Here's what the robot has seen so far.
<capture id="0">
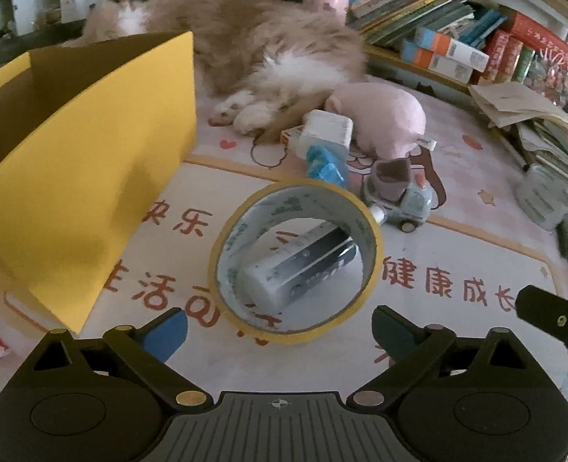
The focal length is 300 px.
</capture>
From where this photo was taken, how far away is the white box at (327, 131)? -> approximately 10.1 inches
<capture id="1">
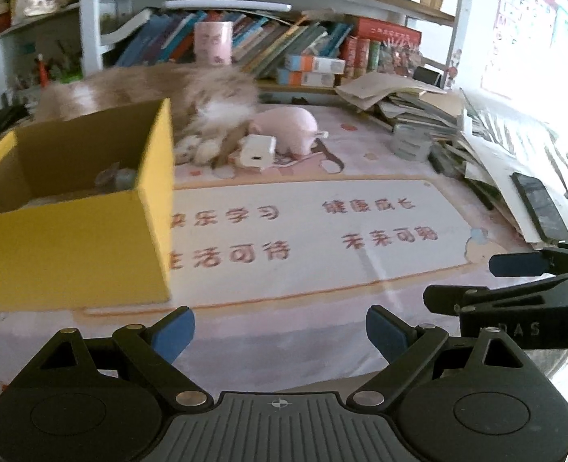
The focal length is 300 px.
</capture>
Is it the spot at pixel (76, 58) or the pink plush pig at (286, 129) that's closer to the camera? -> the pink plush pig at (286, 129)
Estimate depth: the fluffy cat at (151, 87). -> approximately 18.0 inches
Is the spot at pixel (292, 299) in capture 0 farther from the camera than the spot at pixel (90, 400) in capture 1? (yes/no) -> yes
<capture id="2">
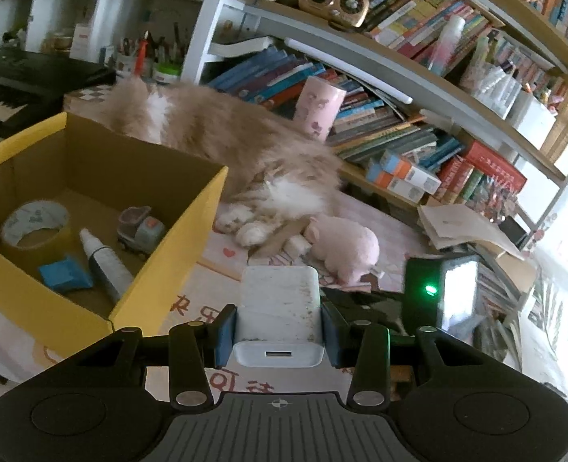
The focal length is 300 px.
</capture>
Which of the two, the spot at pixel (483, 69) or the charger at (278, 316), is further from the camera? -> the spot at pixel (483, 69)
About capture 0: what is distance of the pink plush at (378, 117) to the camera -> approximately 10.6 inches
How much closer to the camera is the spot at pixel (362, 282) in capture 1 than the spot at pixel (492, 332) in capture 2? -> 5.3 inches
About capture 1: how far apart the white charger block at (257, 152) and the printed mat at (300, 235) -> approximately 5.6 inches
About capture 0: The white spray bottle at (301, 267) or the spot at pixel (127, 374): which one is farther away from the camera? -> the white spray bottle at (301, 267)
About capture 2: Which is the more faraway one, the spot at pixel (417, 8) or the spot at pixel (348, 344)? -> the spot at pixel (417, 8)
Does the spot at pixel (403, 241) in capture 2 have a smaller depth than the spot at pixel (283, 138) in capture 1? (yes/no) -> no
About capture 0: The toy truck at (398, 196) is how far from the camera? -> approximately 9.1 inches
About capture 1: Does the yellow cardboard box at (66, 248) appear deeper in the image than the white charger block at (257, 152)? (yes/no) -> no
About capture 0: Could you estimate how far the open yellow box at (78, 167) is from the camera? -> approximately 5.3 inches
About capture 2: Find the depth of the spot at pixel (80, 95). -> approximately 20.2 inches
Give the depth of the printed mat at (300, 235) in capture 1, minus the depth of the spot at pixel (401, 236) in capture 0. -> 3.7 inches
